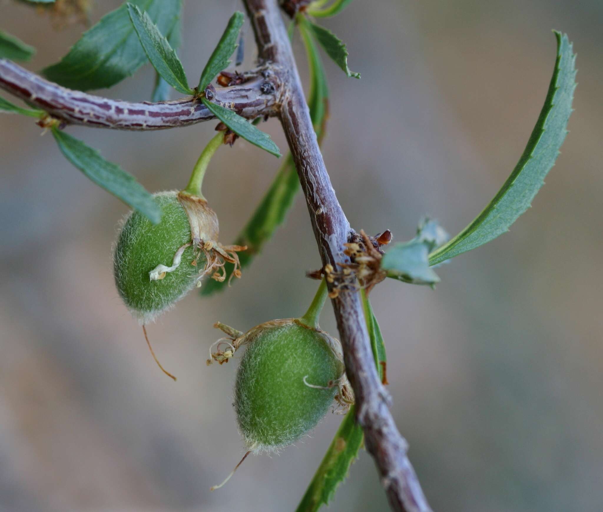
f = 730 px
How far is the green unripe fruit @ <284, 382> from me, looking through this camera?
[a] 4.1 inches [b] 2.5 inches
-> [b]
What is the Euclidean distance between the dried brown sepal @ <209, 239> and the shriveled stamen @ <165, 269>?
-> 0.2 inches.
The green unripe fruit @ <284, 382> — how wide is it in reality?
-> 0.3 inches.
